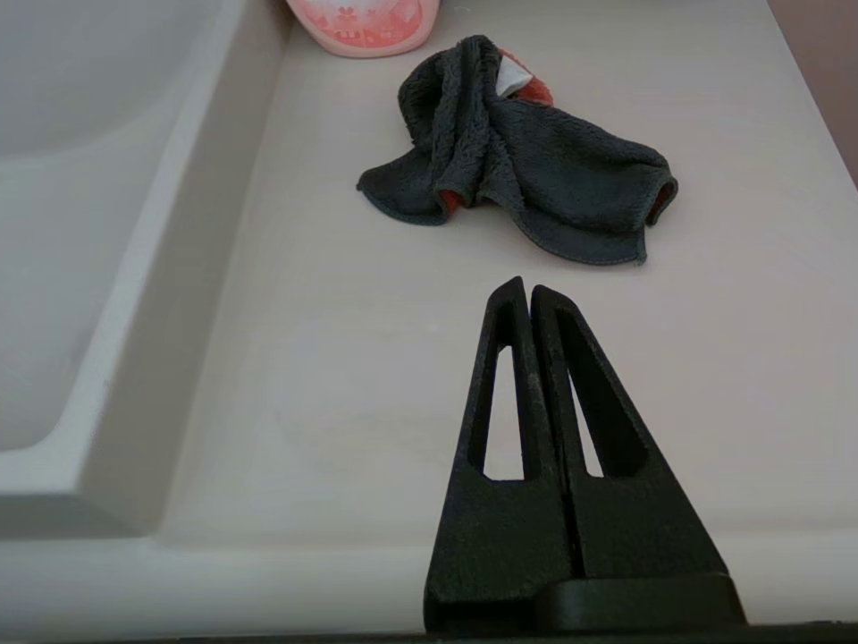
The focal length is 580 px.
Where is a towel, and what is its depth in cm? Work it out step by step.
Location: (517, 156)
Opposite edges: (399, 108), (647, 227)
Apparent size = √((647 - 399)² + (227 - 108)²) = 275 px
True size ≈ 16.5 cm
Distance = focal length · true size / apparent size = 580 · 16.5 / 275 = 34.8 cm
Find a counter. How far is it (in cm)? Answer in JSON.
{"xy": [348, 384], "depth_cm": 28.8}
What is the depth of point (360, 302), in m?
0.31
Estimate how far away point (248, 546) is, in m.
0.25
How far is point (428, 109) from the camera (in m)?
0.35
